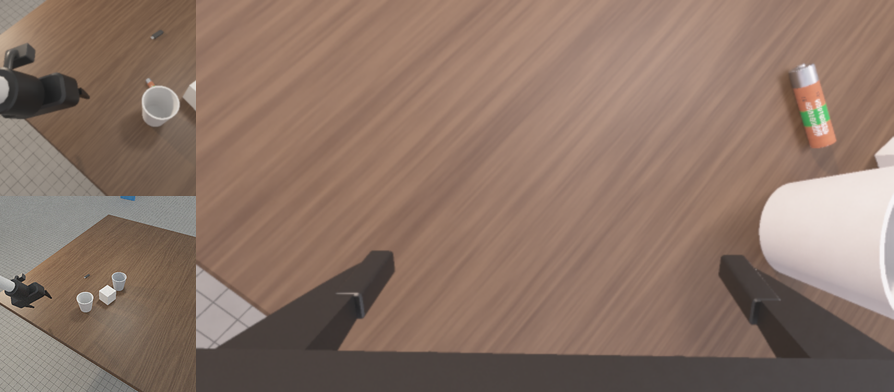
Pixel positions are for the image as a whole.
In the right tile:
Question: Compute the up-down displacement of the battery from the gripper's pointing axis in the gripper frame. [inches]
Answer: up 0.9

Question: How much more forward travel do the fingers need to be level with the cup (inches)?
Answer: 3.7

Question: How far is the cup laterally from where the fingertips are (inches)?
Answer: right 5.4

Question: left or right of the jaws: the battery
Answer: right

